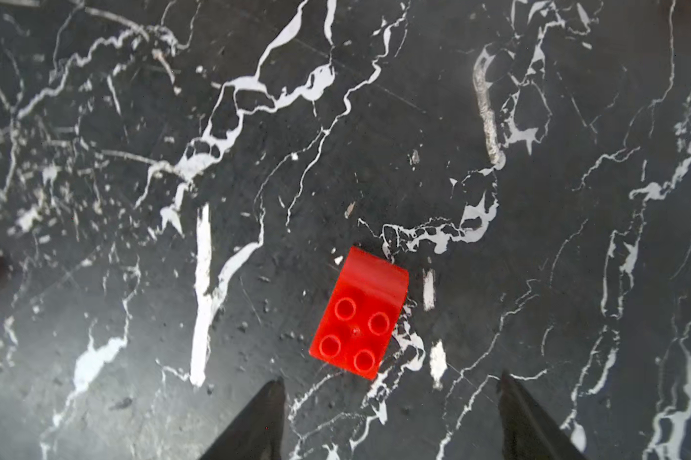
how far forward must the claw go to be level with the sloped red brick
1.9 in.

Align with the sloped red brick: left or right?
Left.

